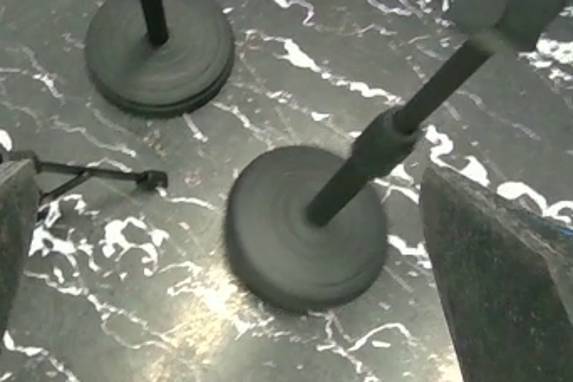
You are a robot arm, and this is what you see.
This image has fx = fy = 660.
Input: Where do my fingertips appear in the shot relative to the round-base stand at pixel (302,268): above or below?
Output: The fingertips appear above the round-base stand at pixel (302,268) in the shot.
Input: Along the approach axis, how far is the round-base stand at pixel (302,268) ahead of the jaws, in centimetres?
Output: It's 10.6 cm.
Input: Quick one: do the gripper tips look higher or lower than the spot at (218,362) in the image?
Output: The gripper tips are higher in the image.
